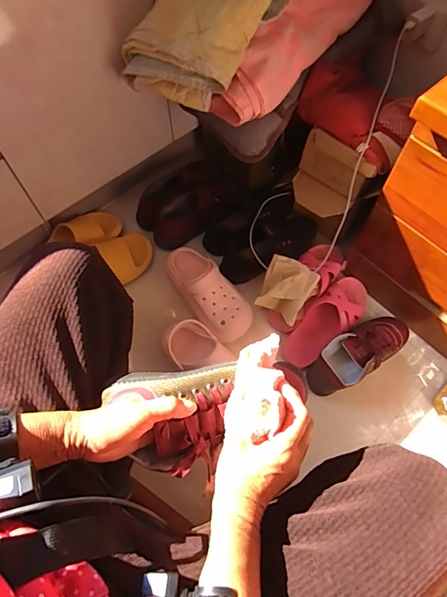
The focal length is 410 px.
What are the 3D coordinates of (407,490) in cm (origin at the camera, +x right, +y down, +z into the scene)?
(16.7, 17.4, 37.9)

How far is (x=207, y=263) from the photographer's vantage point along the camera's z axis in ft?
3.037

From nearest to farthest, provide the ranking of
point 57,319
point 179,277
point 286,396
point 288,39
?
point 286,396 → point 57,319 → point 288,39 → point 179,277

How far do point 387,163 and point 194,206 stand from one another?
0.445m

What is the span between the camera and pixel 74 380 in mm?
450

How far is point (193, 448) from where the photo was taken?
1.381 ft

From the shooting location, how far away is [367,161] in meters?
0.770

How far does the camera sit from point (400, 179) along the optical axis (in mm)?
680

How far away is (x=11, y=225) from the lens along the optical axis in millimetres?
868

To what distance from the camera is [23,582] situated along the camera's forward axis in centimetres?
28.0

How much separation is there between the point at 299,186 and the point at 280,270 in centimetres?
19.2

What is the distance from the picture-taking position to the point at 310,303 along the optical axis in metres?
0.908

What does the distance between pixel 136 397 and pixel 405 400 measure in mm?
664

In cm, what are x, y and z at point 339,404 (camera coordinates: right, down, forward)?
(23.8, 21.7, 84.8)

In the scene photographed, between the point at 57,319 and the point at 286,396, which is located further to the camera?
the point at 57,319

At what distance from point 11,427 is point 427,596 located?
1.256 ft

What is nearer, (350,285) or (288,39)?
(288,39)

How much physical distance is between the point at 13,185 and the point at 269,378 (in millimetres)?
683

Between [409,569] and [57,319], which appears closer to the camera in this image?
[409,569]

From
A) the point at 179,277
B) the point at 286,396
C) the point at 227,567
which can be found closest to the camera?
the point at 227,567

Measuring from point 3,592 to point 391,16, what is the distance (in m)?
1.098

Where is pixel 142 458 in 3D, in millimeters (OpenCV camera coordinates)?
(-90, 176, 453)

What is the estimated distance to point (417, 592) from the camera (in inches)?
13.73
